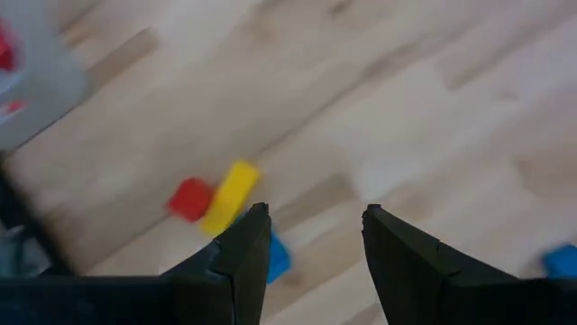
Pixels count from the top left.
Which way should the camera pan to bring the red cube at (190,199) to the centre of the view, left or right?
left

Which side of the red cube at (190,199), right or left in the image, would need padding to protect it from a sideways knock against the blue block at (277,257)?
right

